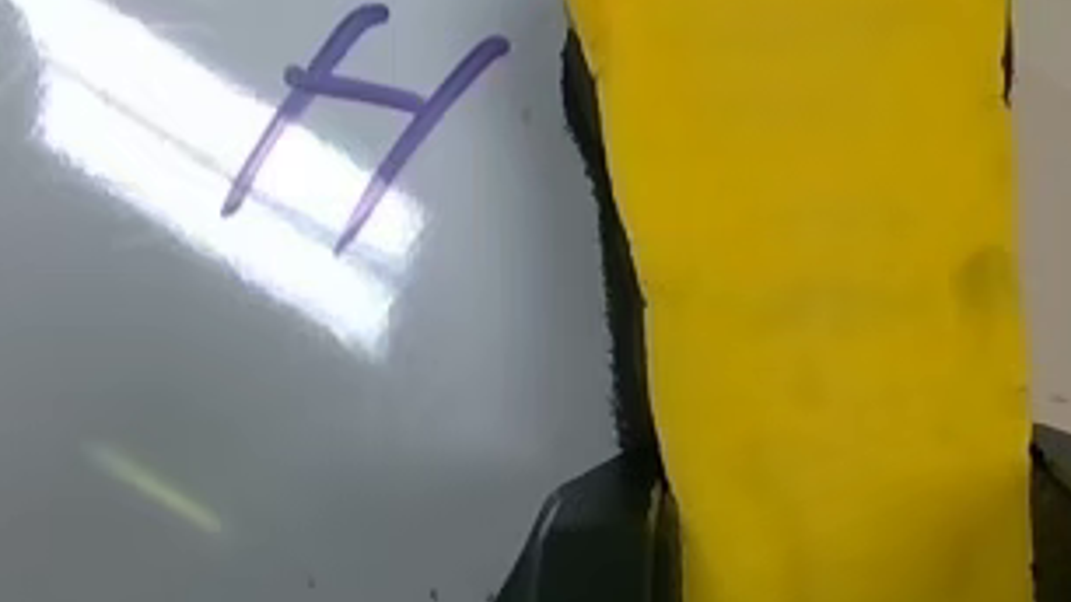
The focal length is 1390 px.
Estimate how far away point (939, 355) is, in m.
0.091
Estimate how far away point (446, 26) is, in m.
0.127
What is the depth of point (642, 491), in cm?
9.1
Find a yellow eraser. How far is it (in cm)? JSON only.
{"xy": [789, 33], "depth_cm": 9.2}
